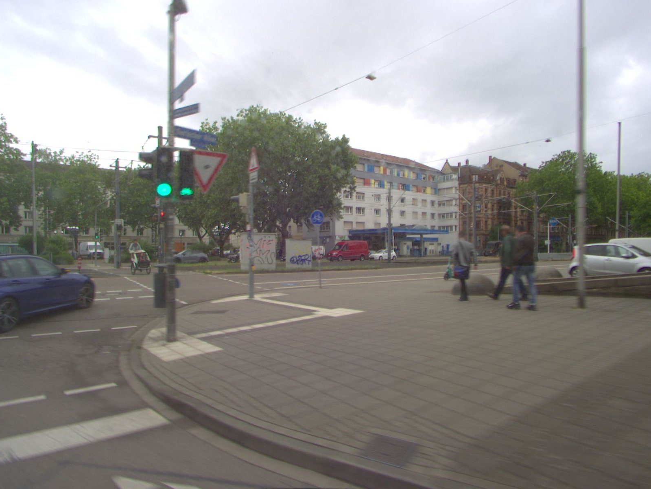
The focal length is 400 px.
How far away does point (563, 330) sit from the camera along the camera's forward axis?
661cm

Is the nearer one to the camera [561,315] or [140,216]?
[561,315]

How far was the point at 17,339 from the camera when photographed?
6.79m

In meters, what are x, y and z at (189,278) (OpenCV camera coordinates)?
(-6.51, 1.56, 18.73)

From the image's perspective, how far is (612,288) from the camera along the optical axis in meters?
10.1

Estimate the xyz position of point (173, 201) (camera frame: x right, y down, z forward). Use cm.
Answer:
(-259, -69, 666)

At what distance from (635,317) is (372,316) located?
15.7 feet

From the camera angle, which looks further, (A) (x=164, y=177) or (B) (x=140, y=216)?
(B) (x=140, y=216)

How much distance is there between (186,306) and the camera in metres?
11.0

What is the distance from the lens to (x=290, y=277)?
20.4m

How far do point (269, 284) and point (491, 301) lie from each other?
31.4 ft

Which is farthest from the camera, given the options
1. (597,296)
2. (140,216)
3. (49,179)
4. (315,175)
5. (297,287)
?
(140,216)

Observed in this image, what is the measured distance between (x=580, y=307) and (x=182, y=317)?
8.66 meters

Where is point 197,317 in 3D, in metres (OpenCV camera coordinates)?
(-2.98, 1.64, 9.13)

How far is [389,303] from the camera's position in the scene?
10.4 metres

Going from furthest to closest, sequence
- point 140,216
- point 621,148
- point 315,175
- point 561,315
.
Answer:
1. point 140,216
2. point 315,175
3. point 621,148
4. point 561,315

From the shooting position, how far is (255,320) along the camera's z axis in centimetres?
864

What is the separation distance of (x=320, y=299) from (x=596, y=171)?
89928 millimetres

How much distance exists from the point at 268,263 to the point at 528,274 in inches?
649

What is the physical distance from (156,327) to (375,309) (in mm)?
4889

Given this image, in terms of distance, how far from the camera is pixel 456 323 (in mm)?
7424

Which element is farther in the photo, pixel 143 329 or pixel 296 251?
pixel 296 251

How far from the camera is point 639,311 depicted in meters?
8.13
